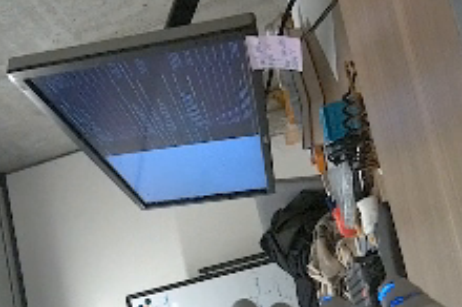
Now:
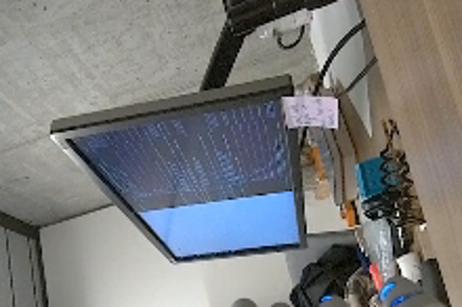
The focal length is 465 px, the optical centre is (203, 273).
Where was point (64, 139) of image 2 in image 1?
[22, 79]
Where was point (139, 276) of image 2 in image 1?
[109, 223]
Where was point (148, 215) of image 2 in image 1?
[115, 160]
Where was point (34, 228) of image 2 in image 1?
[0, 174]
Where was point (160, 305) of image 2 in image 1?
[132, 252]
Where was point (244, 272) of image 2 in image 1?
[215, 217]
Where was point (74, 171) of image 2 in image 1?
[37, 114]
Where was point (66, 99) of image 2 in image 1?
[26, 36]
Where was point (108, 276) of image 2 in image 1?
[78, 223]
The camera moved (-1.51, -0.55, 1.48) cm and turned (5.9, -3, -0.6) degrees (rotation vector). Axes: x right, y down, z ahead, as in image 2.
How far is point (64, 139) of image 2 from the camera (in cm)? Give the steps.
Same point in image 1: (22, 79)
Lens distortion: small, but non-square pixels can throw off triangulation
Depth by eye ≈ 73.8 cm
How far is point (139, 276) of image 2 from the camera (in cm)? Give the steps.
Same point in image 1: (109, 223)
Lens distortion: small
Without the rotation = (109, 223) rotated by (-5.9, 3, 0.6) degrees = (135, 270)
Shift in y = 270 − 276 = -6 px, too small to triangulate
Depth by eye ≈ 249.4 cm
